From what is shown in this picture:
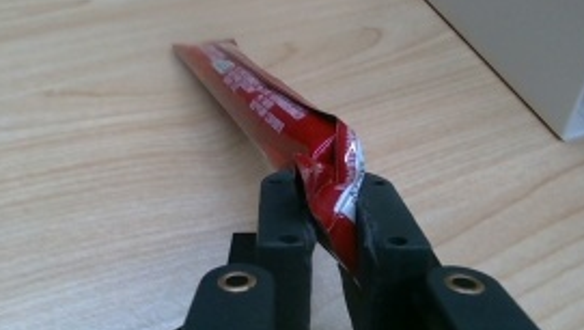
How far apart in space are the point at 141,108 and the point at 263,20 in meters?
0.075

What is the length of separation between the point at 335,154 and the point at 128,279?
68 mm

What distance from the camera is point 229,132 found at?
0.532ft

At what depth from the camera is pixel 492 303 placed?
0.067 metres

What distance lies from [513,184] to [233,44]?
116 millimetres

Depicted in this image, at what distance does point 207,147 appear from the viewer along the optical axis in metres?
0.157

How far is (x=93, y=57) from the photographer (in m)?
0.180

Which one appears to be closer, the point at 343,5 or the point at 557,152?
the point at 557,152

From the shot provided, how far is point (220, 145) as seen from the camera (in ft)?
0.518

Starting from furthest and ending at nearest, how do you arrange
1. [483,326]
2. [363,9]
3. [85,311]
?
1. [363,9]
2. [85,311]
3. [483,326]

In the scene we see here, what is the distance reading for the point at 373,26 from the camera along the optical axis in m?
0.214

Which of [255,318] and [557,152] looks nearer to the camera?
[255,318]

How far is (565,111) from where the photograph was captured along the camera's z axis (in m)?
0.173

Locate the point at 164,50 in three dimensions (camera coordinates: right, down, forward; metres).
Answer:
(-0.051, -0.046, 0.188)

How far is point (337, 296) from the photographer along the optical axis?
116mm

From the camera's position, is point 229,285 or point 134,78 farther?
point 134,78

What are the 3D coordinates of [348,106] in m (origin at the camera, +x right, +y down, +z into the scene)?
(0.021, -0.022, 0.178)

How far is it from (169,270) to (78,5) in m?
0.138

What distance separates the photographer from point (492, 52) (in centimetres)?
19.9

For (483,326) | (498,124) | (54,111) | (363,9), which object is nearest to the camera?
(483,326)

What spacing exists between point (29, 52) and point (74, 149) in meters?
0.057

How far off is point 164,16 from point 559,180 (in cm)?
16.8

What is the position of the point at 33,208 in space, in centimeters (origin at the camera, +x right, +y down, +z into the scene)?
(-7.6, 1.3, 13.4)
